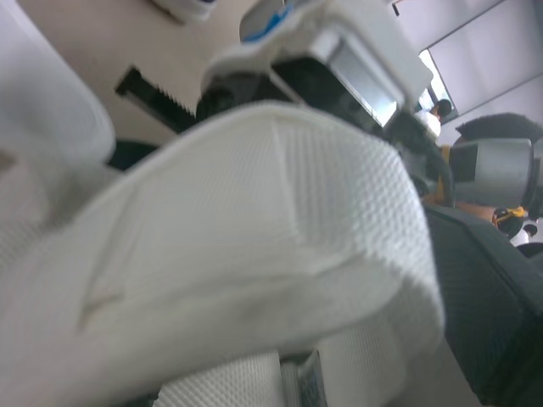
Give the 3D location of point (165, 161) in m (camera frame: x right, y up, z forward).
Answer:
(-0.025, 0.009, 0.076)

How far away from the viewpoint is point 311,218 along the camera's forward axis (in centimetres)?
5.5

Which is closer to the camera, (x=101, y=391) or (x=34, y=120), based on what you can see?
(x=101, y=391)

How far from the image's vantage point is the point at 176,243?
62mm

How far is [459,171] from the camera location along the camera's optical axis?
1.031ft

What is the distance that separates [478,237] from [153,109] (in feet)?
0.448

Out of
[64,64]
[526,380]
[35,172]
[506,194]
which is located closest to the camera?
[526,380]

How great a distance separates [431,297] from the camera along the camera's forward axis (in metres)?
0.062

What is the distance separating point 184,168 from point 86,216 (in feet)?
0.089

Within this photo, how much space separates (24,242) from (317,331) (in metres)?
0.071

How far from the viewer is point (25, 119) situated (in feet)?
0.278

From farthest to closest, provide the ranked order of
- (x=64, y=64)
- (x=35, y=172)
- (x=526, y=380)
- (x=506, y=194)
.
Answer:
(x=506, y=194) > (x=64, y=64) > (x=35, y=172) > (x=526, y=380)

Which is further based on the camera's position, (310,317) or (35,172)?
(35,172)

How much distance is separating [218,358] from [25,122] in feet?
0.252

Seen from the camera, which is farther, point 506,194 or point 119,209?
point 506,194

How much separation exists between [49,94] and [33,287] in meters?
0.054

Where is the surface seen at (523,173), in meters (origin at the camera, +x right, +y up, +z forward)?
(0.230, 0.026, 0.303)

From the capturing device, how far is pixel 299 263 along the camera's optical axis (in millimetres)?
54

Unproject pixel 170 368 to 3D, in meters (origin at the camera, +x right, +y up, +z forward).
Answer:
(-0.019, -0.030, 0.060)

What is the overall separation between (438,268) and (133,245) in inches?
2.71

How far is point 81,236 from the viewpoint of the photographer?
74 mm

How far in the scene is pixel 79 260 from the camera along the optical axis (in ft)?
0.231

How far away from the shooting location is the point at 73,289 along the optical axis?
0.218 feet
